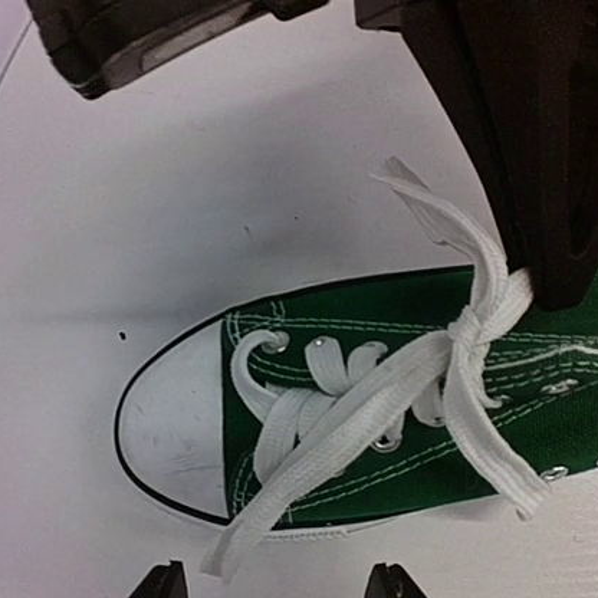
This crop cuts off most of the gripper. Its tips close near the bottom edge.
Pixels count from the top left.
> aligned with the green shoe within 3 cm? (yes/no)
Yes
> What is the forward (approach-axis) distance from the jaw tips to the green shoe (centimeters)?
5.1
